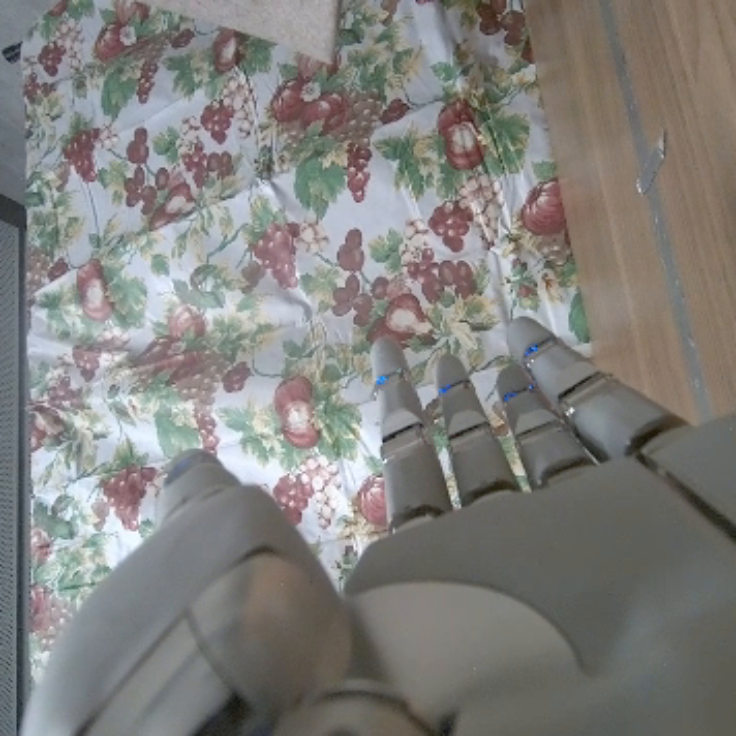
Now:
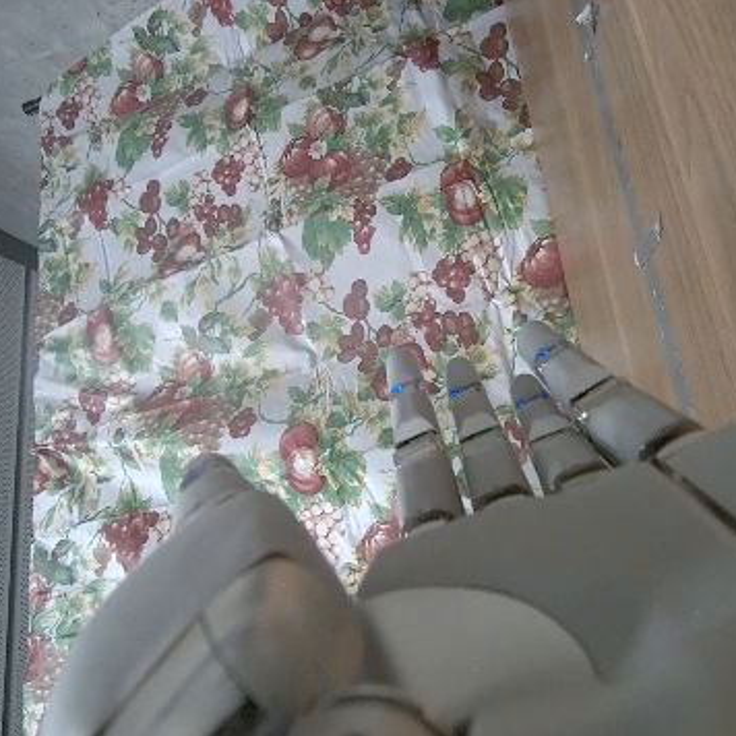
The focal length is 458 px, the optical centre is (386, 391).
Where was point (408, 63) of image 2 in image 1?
out of view
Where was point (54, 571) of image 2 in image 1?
[55, 526]
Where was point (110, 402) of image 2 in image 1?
[104, 358]
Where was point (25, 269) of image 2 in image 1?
[18, 230]
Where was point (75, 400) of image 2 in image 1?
[69, 356]
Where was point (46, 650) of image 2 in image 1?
[49, 601]
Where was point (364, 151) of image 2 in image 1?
[359, 93]
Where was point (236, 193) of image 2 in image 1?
[226, 140]
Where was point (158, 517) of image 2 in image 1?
[155, 472]
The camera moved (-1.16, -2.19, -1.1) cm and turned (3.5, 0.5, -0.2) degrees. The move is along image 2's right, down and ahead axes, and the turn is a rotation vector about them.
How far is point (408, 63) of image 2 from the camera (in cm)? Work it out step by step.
In image 1: out of view, so can't triangulate
Estimated depth ≈ 71.3 cm
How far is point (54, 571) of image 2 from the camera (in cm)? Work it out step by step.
In image 1: (55, 526)
Lens distortion: small, but non-square pixels can throw off triangulation
Estimated depth ≈ 70.3 cm
